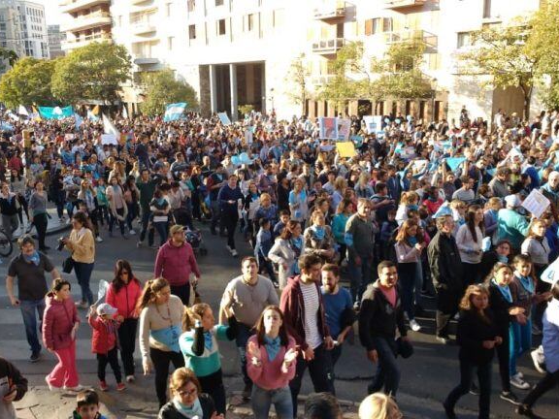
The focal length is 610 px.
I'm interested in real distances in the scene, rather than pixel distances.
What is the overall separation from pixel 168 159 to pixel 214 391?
15.5 meters

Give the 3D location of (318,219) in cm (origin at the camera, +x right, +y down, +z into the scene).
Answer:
(53, 14, 843)

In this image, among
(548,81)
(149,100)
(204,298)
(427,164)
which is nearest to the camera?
(204,298)

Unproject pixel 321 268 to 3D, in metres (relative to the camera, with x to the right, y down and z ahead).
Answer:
(0.38, 0.54, 5.62)

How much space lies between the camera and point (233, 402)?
612 centimetres

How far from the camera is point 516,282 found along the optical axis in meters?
6.16

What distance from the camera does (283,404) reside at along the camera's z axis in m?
4.98

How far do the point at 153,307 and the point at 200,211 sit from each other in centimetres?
932

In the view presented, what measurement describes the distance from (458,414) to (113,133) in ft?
57.8

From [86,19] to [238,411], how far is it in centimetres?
7777

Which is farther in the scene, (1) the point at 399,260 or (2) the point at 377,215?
(2) the point at 377,215

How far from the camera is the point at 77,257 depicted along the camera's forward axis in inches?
327

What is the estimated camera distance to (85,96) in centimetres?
5680

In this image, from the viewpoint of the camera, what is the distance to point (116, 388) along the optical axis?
643cm

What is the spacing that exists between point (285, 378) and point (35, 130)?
1423 inches

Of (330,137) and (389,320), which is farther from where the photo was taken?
(330,137)

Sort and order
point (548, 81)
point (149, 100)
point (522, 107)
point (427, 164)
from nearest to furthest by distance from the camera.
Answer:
point (427, 164)
point (548, 81)
point (522, 107)
point (149, 100)

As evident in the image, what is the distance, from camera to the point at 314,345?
5.47 m

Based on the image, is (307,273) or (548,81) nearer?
(307,273)

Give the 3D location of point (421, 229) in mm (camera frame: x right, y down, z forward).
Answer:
(1857, 261, 8151)

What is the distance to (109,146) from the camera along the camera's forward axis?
2061cm

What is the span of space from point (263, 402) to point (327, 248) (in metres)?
3.49

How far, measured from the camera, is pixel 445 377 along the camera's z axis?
21.8ft
